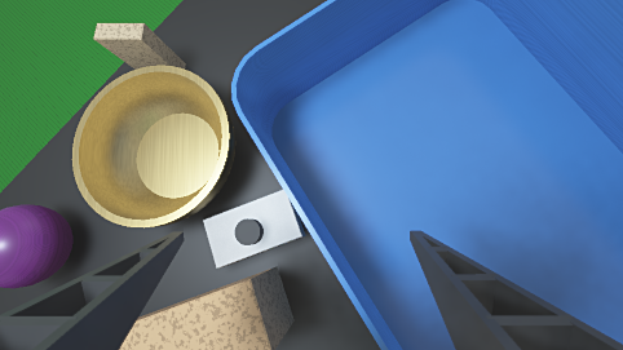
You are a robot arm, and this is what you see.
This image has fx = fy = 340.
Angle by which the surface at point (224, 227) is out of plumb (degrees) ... 90 degrees
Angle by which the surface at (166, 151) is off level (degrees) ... 0 degrees
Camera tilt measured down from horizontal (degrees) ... 79 degrees
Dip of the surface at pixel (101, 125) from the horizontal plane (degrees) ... 80 degrees
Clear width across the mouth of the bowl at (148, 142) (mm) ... 102 millimetres
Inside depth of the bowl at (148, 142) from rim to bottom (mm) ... 37 millimetres
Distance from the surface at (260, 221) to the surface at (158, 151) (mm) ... 103 millimetres
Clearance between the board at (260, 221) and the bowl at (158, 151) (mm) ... 8 millimetres
